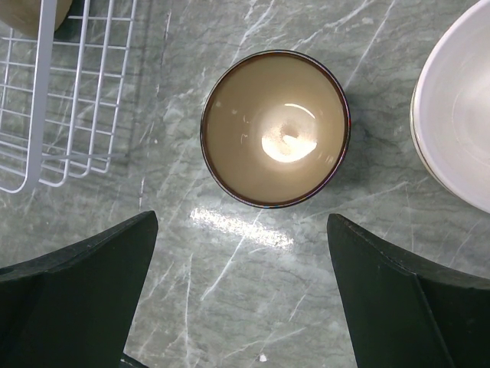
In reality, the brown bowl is 11.1 centimetres wide.
